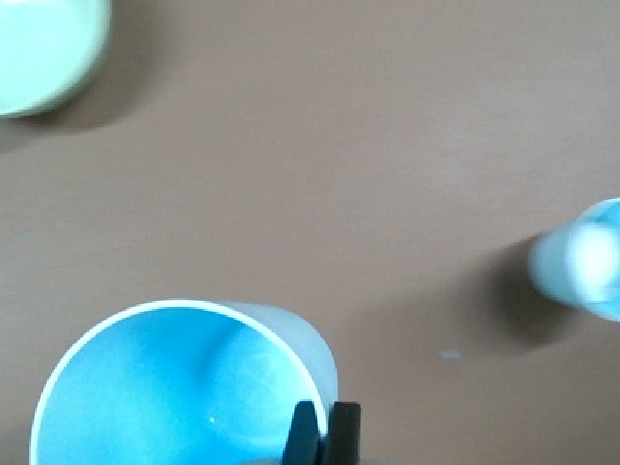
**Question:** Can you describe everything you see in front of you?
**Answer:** A blue cup is close to the camera, with the dark tips of my gripper at its rim. Another blue cup is partly cut off at the right edge, and a pale green, round-edged item is partly visible in the top left corner. They are all over a plain brownish-grey surface.

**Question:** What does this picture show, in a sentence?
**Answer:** It shows a gripper at the rim of a blue cup, with another blue cup and a pale green rounded object nearby on a plain surface.

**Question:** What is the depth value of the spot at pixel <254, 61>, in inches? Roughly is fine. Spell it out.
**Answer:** Seventeen inches

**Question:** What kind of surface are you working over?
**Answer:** It is a plain, smooth-looking brownish-grey surface.

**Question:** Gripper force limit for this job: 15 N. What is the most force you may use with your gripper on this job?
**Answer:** My gripper force limit is 15 N.

